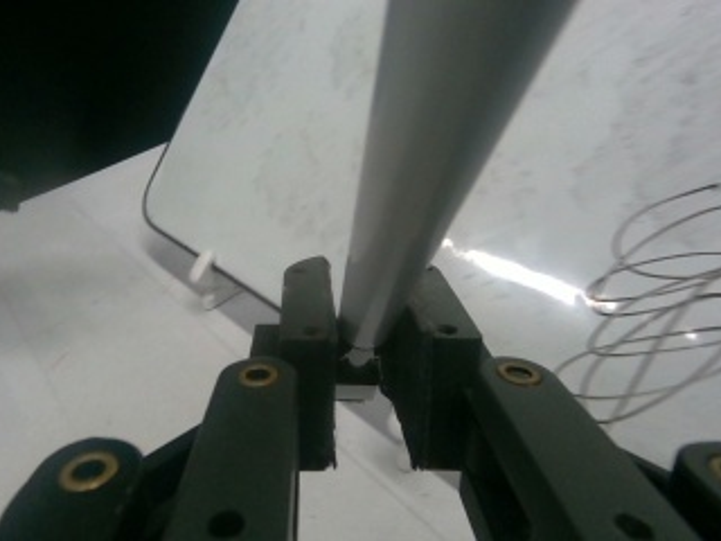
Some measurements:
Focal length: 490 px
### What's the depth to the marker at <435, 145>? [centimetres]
4.6 centimetres, roughly.

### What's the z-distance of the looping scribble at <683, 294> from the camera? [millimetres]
Roughly 170 millimetres.

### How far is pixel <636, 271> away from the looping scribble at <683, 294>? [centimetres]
Around 1.5 centimetres, point to point.

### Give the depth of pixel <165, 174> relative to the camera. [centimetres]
Close to 36.5 centimetres.

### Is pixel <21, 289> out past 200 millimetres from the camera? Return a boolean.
True

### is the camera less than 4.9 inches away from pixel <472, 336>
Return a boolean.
True

